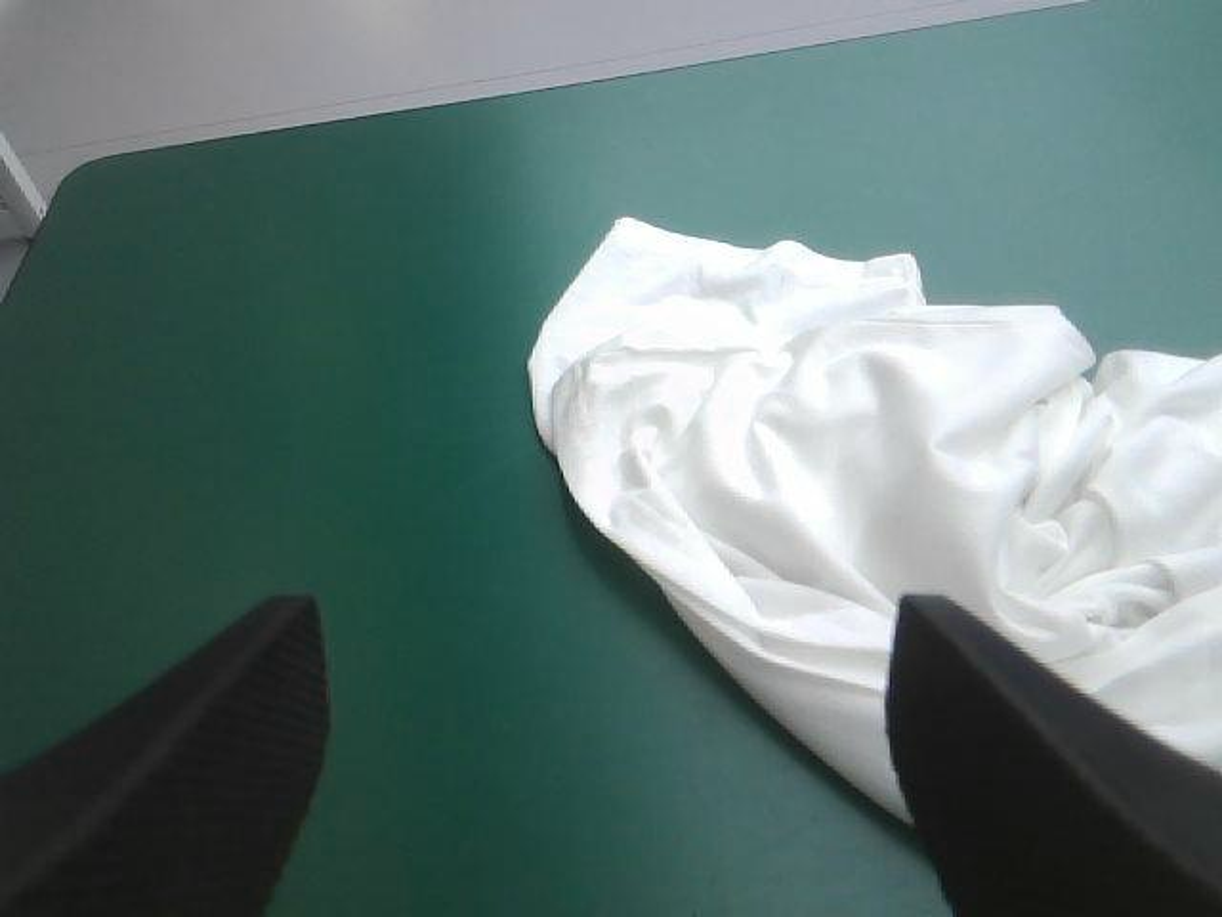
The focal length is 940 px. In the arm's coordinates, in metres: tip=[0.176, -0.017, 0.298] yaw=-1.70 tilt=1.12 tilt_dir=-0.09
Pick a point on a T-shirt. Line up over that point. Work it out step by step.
T-shirt: at (821, 478)
Where the gripper would land: below the image
Error right in the image ≈ 0.080 m
Error up in the image ≈ 0.209 m
Image right, in the arm's axes = (cos(yaw), sin(yaw)) = (cos(-1.70), sin(-1.70)) = (-0.129, -0.992)
Image up, in the arm's axes = (-sin(yaw), cos(yaw)) = (0.992, -0.129)
Move = error right · image right + error up · image up = 0.080 · (-0.129, -0.992) + 0.209 · (0.992, -0.129) = (0.197, -0.106) m
Goal = tip + move = (0.176, -0.017) + (0.197, -0.106) = (0.373, -0.123) m
Length of the move = √(0.197² + (-0.106)²) = 0.224 m
Lined up before the move (within 0.02 m)? 0.224 ≥ 0.02, so no
